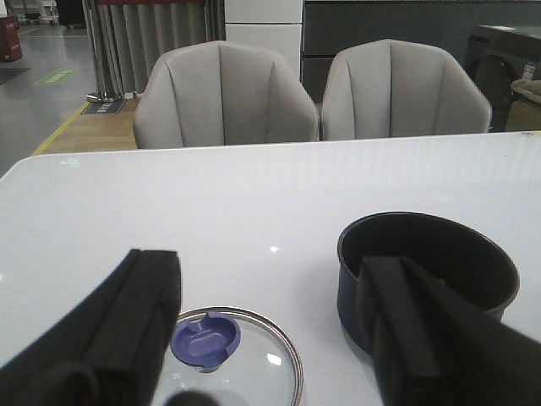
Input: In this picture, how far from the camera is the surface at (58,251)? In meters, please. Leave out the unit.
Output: 0.573
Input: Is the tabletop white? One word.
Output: Yes
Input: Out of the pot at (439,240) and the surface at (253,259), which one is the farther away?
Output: surface at (253,259)
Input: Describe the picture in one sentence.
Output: A dark gripper reaches over a white table holding a black pot and a clear lid with a purple-blue knob, with two light-coloured chairs behind it.
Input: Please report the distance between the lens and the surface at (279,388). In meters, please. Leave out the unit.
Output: 0.385
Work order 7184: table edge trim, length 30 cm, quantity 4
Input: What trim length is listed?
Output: 30 cm
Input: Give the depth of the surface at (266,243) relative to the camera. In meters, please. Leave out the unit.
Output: 0.589
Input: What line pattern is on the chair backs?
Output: Vertical seams
